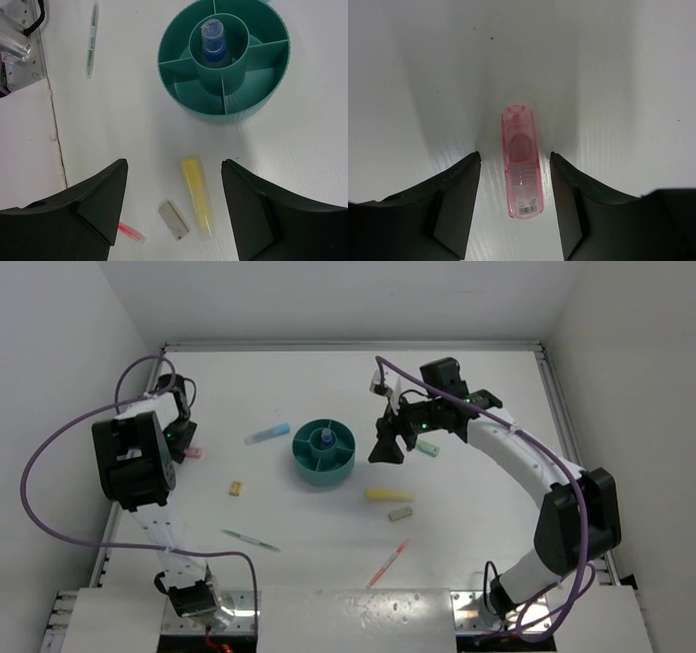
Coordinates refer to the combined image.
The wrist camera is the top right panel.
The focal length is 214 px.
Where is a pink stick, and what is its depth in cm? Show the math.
Pixel: (521, 163)
Edge pixels: (515, 105), (527, 218)
Apparent size = √((527 − 515)² + (218 − 105)²) = 114 px
Real size ≈ 8.2 cm
Depth = focal length × real size / apparent size = 214 × 8.2 / 114 = 15.4 cm
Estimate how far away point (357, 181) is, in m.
0.155
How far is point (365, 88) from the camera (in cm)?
13.2
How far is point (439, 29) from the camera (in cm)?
12.1
